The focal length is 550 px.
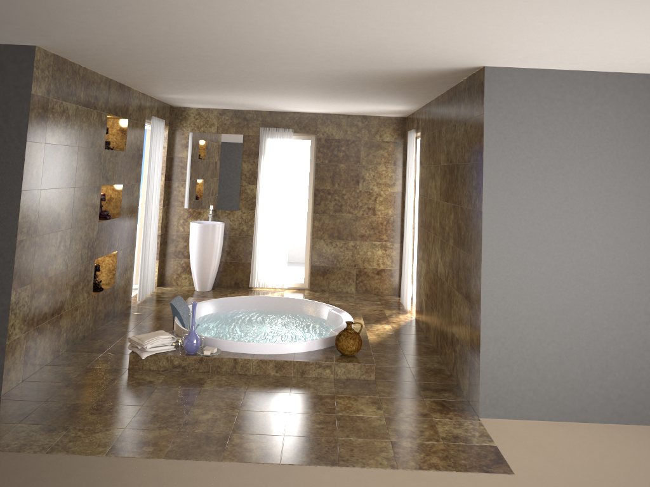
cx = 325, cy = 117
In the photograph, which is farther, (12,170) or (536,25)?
(12,170)

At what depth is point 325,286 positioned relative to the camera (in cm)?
764

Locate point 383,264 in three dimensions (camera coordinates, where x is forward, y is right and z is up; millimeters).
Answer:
(7676, 813, -2054)

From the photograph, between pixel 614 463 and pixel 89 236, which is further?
pixel 89 236

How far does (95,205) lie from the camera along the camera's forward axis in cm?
529

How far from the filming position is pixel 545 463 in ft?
10.7

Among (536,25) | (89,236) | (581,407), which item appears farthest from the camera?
(89,236)

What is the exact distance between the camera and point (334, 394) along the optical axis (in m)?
4.14

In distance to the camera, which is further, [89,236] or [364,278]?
[364,278]

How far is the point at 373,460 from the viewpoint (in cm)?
320

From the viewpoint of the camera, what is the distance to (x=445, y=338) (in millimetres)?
4923

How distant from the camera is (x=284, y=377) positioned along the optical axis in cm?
441

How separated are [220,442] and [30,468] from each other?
1023mm

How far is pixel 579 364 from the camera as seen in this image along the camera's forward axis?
3870 millimetres

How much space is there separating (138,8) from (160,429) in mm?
2601

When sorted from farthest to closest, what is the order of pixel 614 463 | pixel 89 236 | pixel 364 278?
pixel 364 278
pixel 89 236
pixel 614 463

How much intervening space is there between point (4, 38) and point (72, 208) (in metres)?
1.62

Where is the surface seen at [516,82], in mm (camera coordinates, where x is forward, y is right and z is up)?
(4068, 1419, 262)

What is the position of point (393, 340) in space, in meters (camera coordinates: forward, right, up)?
(5.53, 0.69, -2.25)

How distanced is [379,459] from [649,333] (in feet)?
7.06

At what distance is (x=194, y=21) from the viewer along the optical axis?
3.21 metres

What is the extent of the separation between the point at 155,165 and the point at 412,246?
3594 mm

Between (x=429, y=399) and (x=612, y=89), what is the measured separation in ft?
8.82
